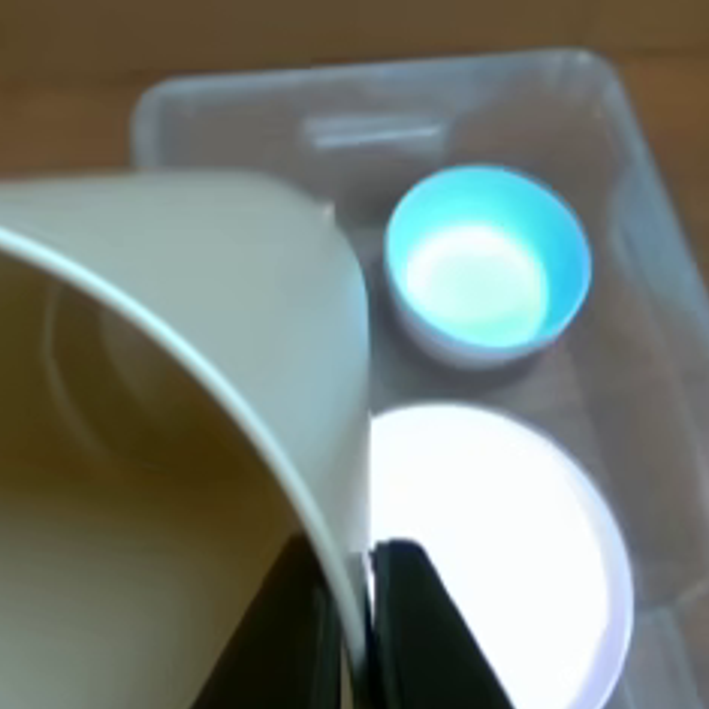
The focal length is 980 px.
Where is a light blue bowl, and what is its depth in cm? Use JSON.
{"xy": [490, 260], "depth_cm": 61.8}
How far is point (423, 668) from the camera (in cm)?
6.7
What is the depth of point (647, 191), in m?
0.53
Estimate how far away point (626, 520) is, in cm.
56.6
